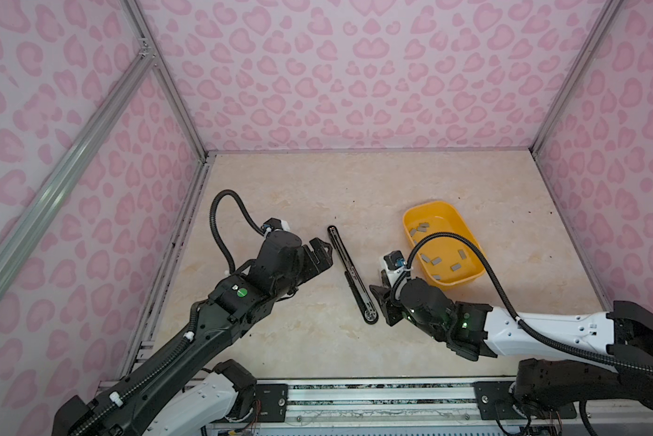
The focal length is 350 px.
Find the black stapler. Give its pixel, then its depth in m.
(368, 311), 0.853 m
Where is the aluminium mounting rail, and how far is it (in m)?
(445, 410), 0.737 m
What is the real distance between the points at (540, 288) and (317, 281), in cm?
58.3
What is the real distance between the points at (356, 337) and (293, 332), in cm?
15.4
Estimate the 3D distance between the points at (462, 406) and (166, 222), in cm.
93.1
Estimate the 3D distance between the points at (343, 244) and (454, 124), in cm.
56.4
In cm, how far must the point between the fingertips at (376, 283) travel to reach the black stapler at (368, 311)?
9.4
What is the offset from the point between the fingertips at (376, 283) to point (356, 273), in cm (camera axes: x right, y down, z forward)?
-4.6, 0.9, 12.0
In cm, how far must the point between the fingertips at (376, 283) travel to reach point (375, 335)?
14.1
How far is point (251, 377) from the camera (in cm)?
67.2
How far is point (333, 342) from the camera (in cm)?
83.3
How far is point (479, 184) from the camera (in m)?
1.142
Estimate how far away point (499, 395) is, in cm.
75.5
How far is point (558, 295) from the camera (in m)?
0.905
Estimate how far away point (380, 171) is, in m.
1.186
